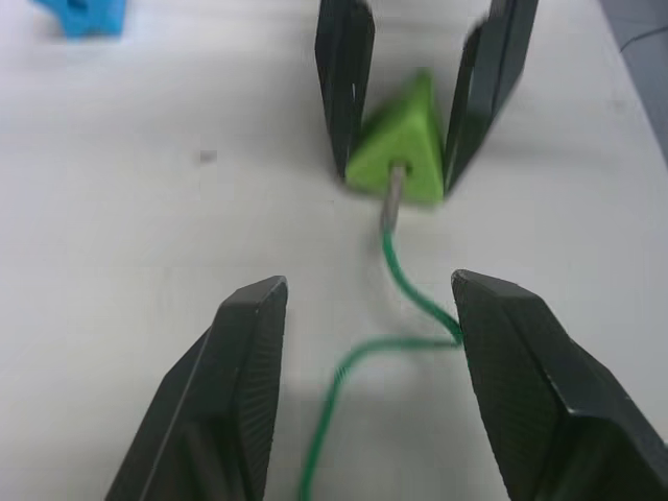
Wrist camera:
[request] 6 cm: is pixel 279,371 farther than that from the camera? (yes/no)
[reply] Yes.
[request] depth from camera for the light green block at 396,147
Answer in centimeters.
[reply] 12.1
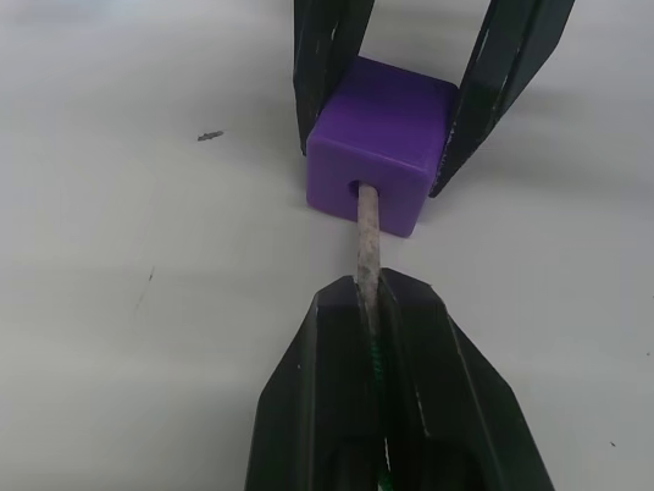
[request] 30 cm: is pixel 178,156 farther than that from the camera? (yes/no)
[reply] No.
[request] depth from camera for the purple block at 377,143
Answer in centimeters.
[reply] 10.6
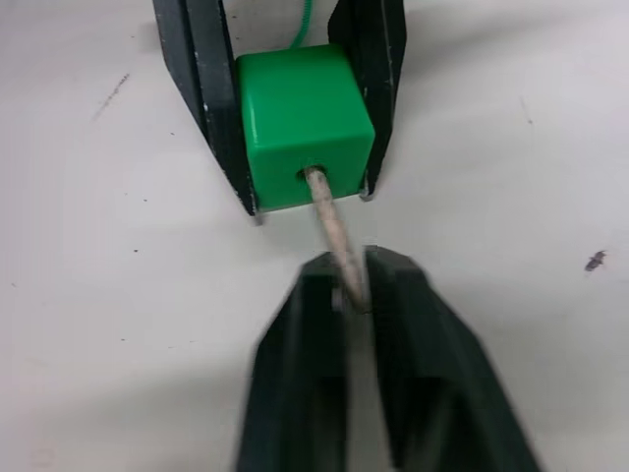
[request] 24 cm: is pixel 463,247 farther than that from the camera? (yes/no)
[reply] No.
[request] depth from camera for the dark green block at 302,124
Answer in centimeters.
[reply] 8.6
